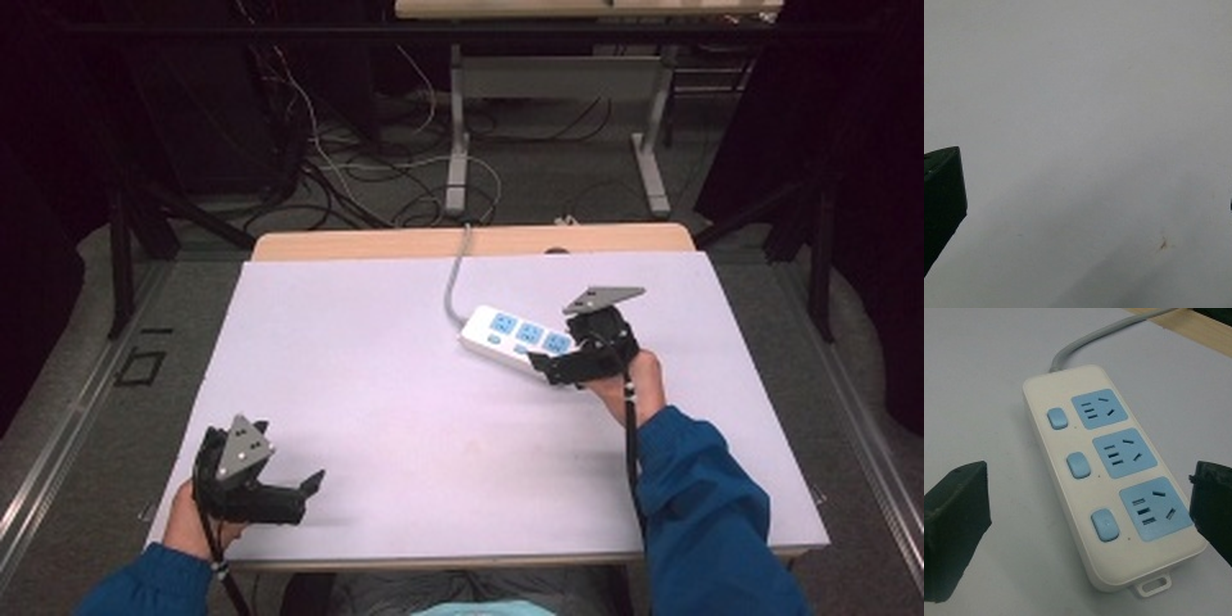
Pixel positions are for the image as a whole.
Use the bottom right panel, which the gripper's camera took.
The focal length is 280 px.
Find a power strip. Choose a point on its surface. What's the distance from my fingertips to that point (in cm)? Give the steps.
Where the fingertips would meet: pixel (1086, 478), depth ≈ 11.2 cm
Power strip: pixel (1110, 482), depth ≈ 17.4 cm
Forward = object depth - fingertip depth = 17.4 - 11.2 = 6.2 cm
Right of the fingertips ≈ 2.0 cm
Down from the fingertips ≈ 0.6 cm
Total distance = sqrt(forward^2 + right^2 + down^2) = sqrt(6.2^2 + 2.0^2 + 0.6^2) = 6.5 cm
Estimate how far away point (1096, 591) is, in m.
0.17
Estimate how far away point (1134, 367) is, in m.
0.28
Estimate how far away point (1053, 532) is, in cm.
18.7
